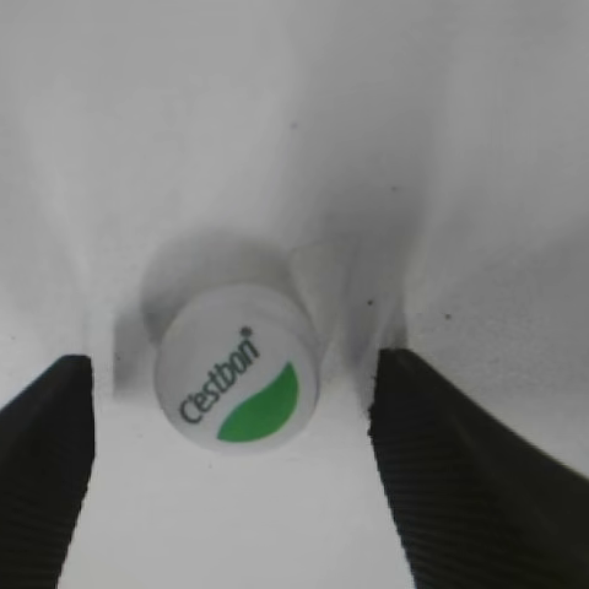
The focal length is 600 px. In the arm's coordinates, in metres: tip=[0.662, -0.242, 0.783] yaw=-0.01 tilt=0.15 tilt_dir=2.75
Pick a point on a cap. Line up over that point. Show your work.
Cap: pixel (234, 379)
Where the gripper would land: (235, 398)
Offset right in the picture ≈ 0.001 m
Offset up in the picture ≈ 0.010 m
Picture right, in the arm's axes = (cos(yaw), sin(yaw)) = (cos(-0.01), sin(-0.01)) = (1.000, -0.010)
Picture up, in the arm's axes = (-sin(yaw), cos(yaw)) = (0.010, 1.000)
Move = offset right × picture right + offset up × picture up = 0.001 × (1.000, -0.010) + 0.010 × (0.010, 1.000) = (0.001, 0.010) m
Target = tip + move = (0.662, -0.242) + (0.001, 0.010) = (0.663, -0.232) m
Length of the move = √(0.001² + 0.010²) = 0.010 m
Lined up to begin with (within 0.02 m)? 0.010 < 0.02, so yes
